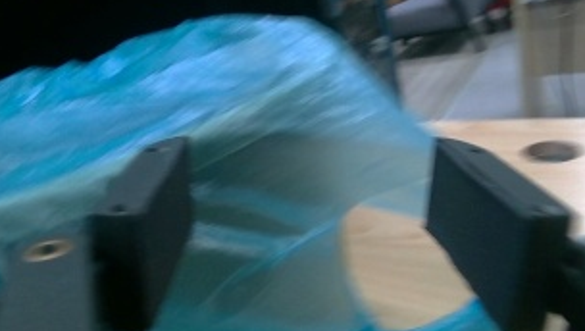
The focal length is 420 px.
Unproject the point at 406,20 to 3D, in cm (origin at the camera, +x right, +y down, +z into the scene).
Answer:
(85.4, -108.8, 309.6)

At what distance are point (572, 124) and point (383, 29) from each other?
158.7cm

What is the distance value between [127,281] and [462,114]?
2.201m

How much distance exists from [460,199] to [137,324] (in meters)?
0.070

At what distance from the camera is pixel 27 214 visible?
12.8cm

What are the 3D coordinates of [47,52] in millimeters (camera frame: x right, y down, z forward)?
(-655, -301, 1072)

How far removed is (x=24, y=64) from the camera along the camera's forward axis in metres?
1.031

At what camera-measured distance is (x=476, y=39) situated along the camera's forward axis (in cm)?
309.8

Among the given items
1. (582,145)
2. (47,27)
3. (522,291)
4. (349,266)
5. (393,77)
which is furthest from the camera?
(393,77)

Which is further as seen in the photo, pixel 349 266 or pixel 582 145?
pixel 582 145

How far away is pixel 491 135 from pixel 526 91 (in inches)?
51.17

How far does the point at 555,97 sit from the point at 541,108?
62 millimetres

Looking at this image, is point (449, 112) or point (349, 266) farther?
point (449, 112)

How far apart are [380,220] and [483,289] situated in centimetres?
31.9

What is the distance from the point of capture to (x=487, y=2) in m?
3.236

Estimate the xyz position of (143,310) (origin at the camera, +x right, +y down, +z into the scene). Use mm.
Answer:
(-27, 26, 76)

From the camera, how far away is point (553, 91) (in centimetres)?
160.1

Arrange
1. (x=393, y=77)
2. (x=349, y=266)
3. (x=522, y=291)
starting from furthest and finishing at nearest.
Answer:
(x=393, y=77) → (x=349, y=266) → (x=522, y=291)

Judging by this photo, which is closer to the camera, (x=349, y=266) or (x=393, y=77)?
(x=349, y=266)

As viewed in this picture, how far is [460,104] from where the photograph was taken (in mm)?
2200

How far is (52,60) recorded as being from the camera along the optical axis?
108.7 cm

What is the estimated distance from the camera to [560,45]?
1385 mm

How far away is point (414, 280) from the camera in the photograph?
0.322 m
